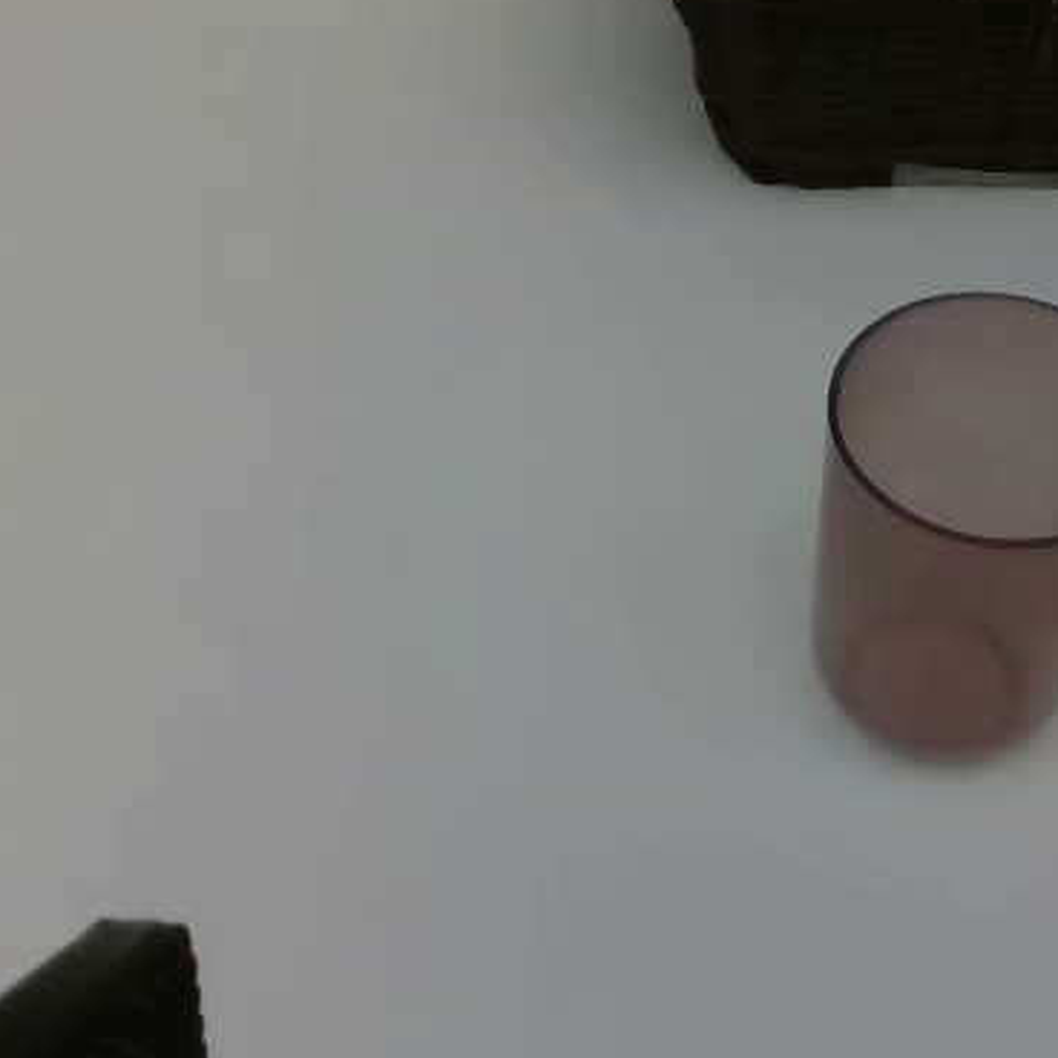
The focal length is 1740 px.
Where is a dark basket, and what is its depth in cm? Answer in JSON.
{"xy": [863, 44], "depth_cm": 47.4}
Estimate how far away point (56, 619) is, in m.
0.427
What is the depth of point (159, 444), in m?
0.463
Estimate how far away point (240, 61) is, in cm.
56.2
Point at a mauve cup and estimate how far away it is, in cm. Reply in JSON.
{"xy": [999, 432], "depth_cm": 36.9}
